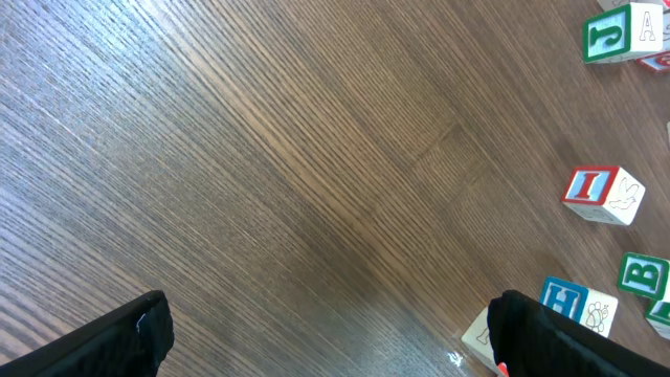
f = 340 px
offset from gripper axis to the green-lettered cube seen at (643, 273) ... right: 23.1 cm and down: 9.5 cm
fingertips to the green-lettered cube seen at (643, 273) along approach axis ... 12.9 cm
